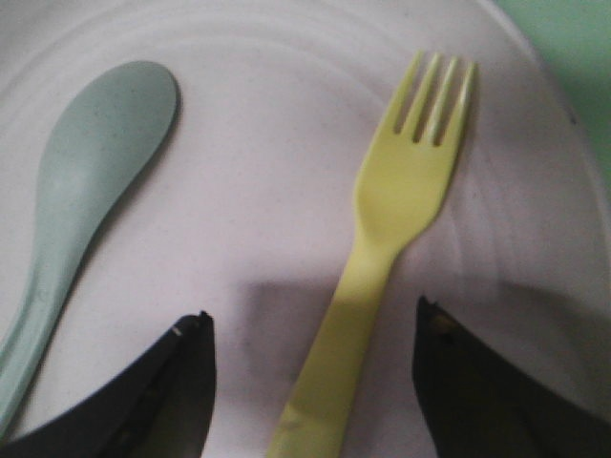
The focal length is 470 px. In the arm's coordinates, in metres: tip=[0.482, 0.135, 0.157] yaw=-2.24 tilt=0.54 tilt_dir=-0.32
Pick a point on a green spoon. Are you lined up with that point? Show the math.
Green spoon: at (87, 182)
Going straight down, the gripper lands at: (328, 338)
Error right in the picture ≈ -0.073 m
Error up in the picture ≈ 0.049 m
Picture right, in the arm's axes = (cos(yaw), sin(yaw)) = (cos(-2.24), sin(-2.24)) = (-0.620, -0.784)
Picture up, in the arm's axes = (-sin(yaw), cos(yaw)) = (0.784, -0.620)
Move = error right * picture right + error up * picture up = -0.073 * (-0.620, -0.784) + 0.049 * (0.784, -0.620) = (0.084, 0.027) m
Goal = tip + move = (0.482, 0.135) + (0.084, 0.027) = (0.566, 0.162) m
Length of the move = sqrt(0.084^2 + 0.027^2) = 0.088 m
Lined up (within 0.02 m)? 0.088 >= 0.02, so no
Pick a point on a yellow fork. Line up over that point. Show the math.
Yellow fork: at (382, 239)
Going straight down, the gripper lands at: (328, 338)
Error right in the picture ≈ 0.016 m
Error up in the picture ≈ 0.028 m
Picture right, in the arm's axes = (cos(yaw), sin(yaw)) = (cos(-2.24), sin(-2.24)) = (-0.620, -0.784)
Picture up, in the arm's axes = (-sin(yaw), cos(yaw)) = (0.784, -0.620)
Move = error right * picture right + error up * picture up = 0.016 * (-0.620, -0.784) + 0.028 * (0.784, -0.620) = (0.012, -0.030) m
Goal = tip + move = (0.482, 0.135) + (0.012, -0.030) = (0.494, 0.105) m
Length of the move = sqrt(0.012^2 + (-0.030)^2) = 0.032 m
Lined up already (within 0.02 m)? 0.032 >= 0.02, so no
